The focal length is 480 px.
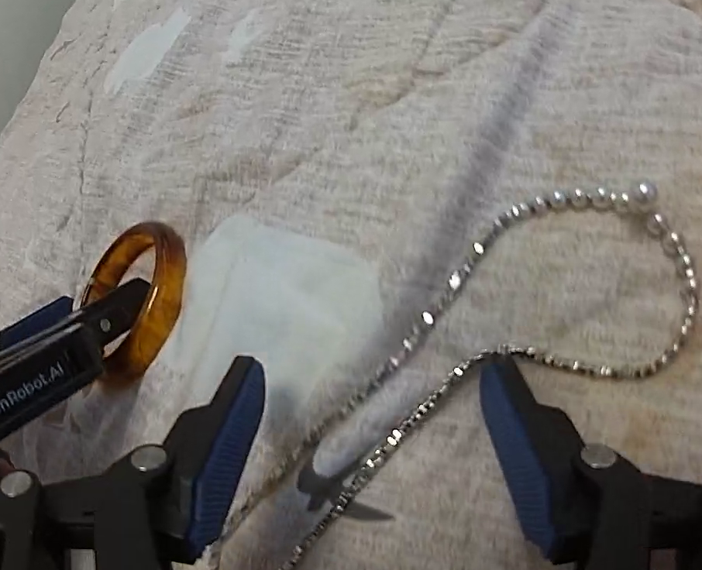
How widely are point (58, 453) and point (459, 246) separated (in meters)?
0.20

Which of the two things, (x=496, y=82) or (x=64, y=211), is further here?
(x=64, y=211)

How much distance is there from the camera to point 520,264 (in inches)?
4.44

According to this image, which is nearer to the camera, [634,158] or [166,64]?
[634,158]

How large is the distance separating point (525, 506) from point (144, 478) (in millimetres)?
68

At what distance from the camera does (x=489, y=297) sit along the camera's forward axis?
0.374ft

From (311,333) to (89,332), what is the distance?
3.09 inches

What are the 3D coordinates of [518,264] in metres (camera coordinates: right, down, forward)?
(0.042, -0.005, 0.113)

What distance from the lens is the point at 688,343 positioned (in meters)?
0.09

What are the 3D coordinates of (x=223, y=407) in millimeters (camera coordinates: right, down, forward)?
(-28, 27, 99)

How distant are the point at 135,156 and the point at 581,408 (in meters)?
0.24

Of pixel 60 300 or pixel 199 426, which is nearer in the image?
pixel 199 426

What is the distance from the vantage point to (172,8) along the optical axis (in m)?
0.32

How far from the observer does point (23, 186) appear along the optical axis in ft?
1.11

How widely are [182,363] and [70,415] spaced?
0.279 ft

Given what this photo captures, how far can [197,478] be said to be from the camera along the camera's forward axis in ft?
0.25

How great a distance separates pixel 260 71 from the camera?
0.664 ft

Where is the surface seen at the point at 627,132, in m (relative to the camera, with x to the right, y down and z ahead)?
(0.075, -0.040, 0.108)

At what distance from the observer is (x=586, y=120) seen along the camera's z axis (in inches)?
4.56

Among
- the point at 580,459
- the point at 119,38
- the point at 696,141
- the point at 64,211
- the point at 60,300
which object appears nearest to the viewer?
the point at 580,459

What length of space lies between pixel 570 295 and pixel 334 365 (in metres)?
0.06

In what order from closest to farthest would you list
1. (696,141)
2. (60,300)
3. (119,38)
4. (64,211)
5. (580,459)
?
1. (580,459)
2. (696,141)
3. (60,300)
4. (64,211)
5. (119,38)

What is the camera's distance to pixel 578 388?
96 mm
